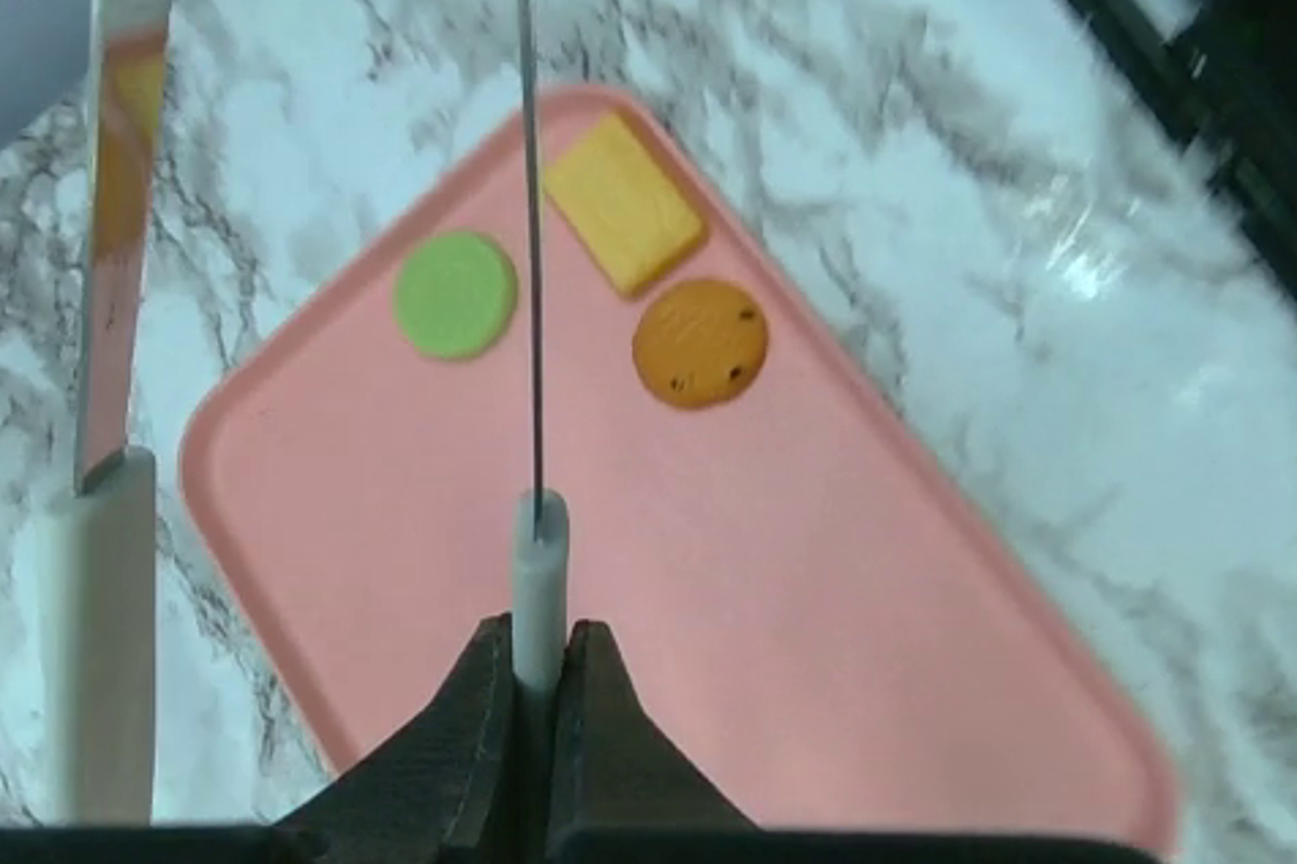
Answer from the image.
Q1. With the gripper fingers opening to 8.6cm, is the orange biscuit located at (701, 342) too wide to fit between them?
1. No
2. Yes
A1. 1. No

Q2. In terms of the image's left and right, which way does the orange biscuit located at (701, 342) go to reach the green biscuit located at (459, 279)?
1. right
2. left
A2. 2. left

